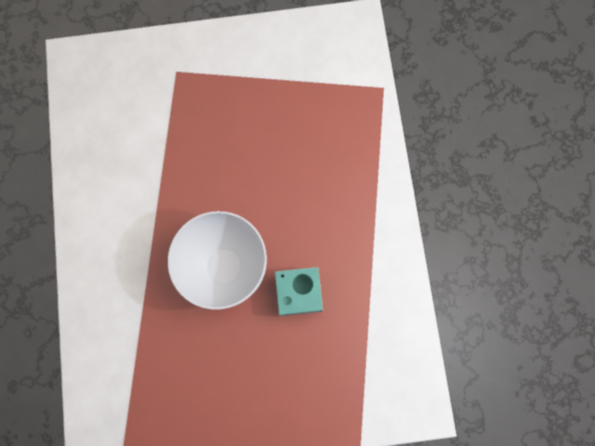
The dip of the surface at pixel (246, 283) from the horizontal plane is 49°.
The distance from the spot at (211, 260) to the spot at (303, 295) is 174 mm.
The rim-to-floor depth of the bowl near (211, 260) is 75 mm.
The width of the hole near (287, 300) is 14 mm.
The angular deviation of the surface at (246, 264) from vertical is 51°.
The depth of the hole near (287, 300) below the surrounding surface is 8 mm.
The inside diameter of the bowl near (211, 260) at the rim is 150 mm.
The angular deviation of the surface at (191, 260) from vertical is 44°.
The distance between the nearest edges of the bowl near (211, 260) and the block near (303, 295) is 19 mm.
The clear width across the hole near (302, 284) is 34 mm.
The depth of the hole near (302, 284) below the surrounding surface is 41 mm.
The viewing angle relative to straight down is 12°.
